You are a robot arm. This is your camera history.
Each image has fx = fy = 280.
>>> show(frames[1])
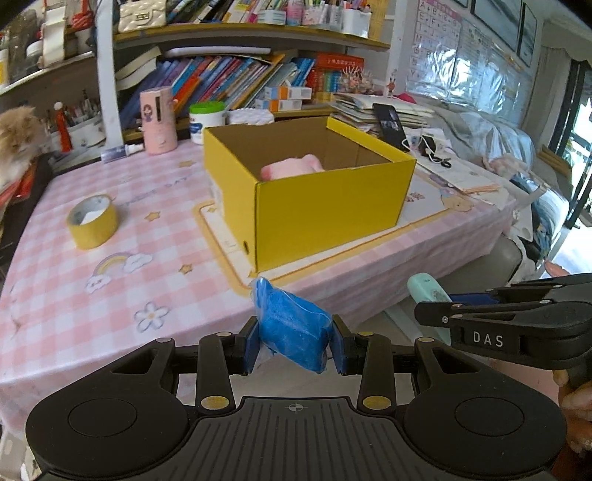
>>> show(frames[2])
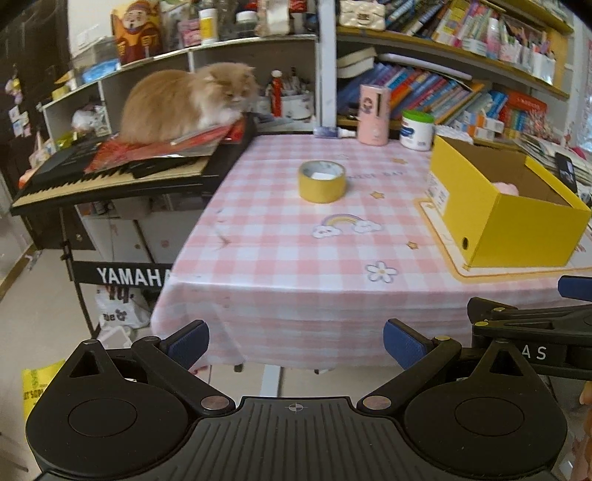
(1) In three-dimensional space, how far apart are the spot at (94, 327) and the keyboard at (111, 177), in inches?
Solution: 38 inches
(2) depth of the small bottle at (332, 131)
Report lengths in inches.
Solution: 28 inches
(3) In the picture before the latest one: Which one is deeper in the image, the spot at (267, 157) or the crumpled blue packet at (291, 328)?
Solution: the spot at (267, 157)
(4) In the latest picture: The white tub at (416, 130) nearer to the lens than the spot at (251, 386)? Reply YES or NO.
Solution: YES
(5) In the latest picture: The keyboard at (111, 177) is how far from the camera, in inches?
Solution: 23 inches
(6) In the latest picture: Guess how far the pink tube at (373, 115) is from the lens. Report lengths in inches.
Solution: 25 inches
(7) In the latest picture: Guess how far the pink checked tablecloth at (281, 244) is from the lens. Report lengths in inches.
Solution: 15 inches
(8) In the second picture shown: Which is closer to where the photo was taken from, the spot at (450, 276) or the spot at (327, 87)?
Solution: the spot at (450, 276)
